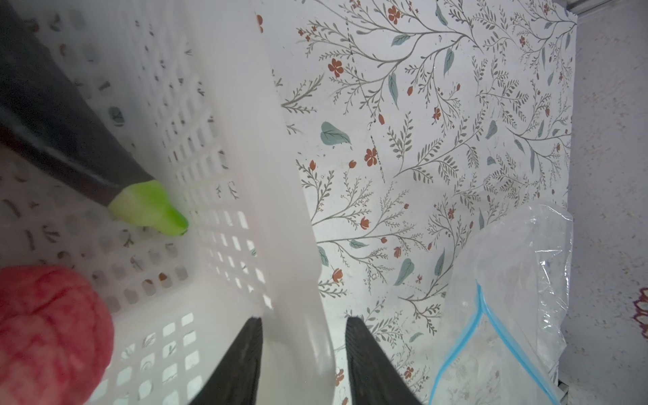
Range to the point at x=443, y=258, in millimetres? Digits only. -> 279
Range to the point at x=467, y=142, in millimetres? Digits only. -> 287
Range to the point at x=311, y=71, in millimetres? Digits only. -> 187
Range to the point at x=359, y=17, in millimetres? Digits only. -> 205
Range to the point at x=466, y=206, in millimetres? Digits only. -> 293
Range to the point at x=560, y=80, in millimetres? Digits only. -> 391
